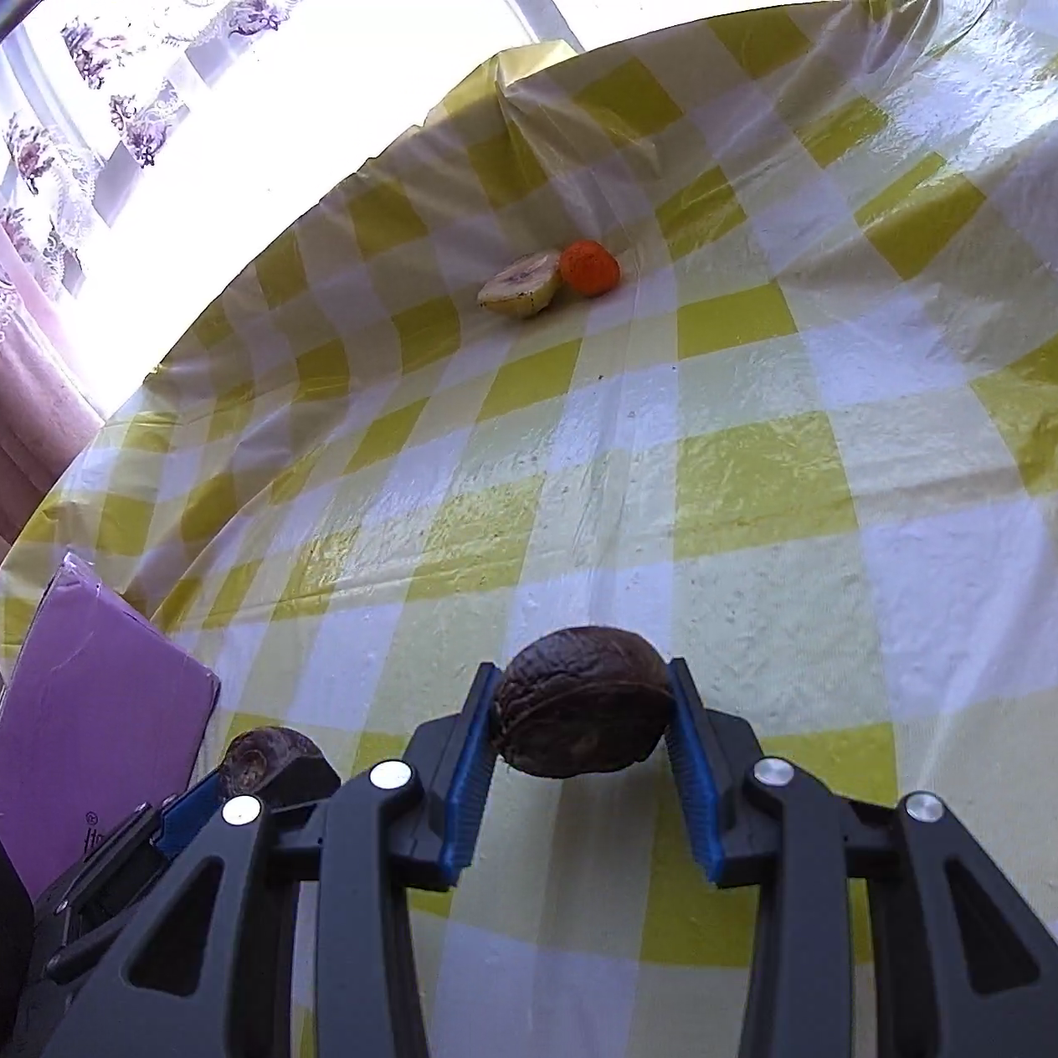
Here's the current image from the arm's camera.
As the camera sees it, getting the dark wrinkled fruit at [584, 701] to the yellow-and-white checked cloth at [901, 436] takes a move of 10 cm to the right, 6 cm up and 5 cm forward.
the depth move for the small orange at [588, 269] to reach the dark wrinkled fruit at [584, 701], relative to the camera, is closer
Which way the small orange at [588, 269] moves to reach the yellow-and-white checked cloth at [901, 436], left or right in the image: right.
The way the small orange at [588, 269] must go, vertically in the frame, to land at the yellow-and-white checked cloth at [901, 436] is down.
